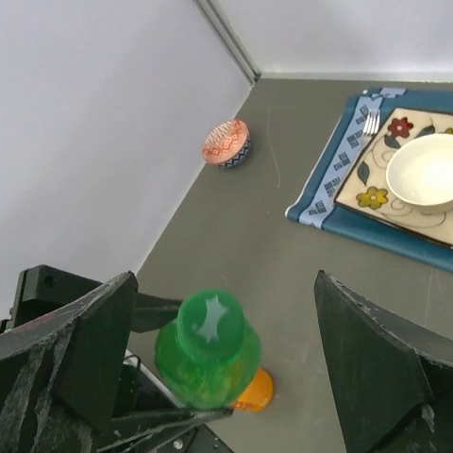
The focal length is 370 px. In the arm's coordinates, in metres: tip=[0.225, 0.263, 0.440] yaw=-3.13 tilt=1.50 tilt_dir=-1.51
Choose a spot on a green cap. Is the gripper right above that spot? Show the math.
Green cap: pixel (210, 320)
Going straight down, the gripper lands at: (406, 417)
Offset right in the picture ≈ -0.021 m
Offset up in the picture ≈ -0.006 m, after correcting for the viewing angle (in raw pixels, the point is above the landing spot)
Picture right, in the arm's axes = (cos(yaw), sin(yaw)) = (cos(-3.13), sin(-3.13)) = (-1.000, -0.012)
Picture up, in the arm's axes = (-sin(yaw), cos(yaw)) = (0.012, -1.000)
Move = offset right × picture right + offset up × picture up = -0.021 × (-1.000, -0.012) + (-0.006) × (0.012, -1.000) = (0.021, 0.006) m
Goal = tip + move = (0.225, 0.263) + (0.021, 0.006) = (0.246, 0.269) m
Distance to move = √(0.021² + 0.006²) = 0.022 m
Lined up (within 0.02 m)? 0.022 ≥ 0.02, so no
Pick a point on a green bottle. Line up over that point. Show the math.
Green bottle: pixel (209, 348)
Going straight down, the gripper lands at: (406, 417)
Offset right in the picture ≈ -0.025 m
Offset up in the picture ≈ -0.016 m, after correcting for the viewing angle (in raw pixels, the point is above the landing spot)
Picture right, in the arm's axes = (cos(yaw), sin(yaw)) = (cos(-3.13), sin(-3.13)) = (-1.000, -0.012)
Picture up, in the arm's axes = (-sin(yaw), cos(yaw)) = (0.012, -1.000)
Move = offset right × picture right + offset up × picture up = -0.025 × (-1.000, -0.012) + (-0.016) × (0.012, -1.000) = (0.025, 0.016) m
Goal = tip + move = (0.225, 0.263) + (0.025, 0.016) = (0.250, 0.279) m
Distance to move = √(0.025² + 0.016²) = 0.030 m
Already lined up (within 0.02 m)? 0.030 ≥ 0.02, so no
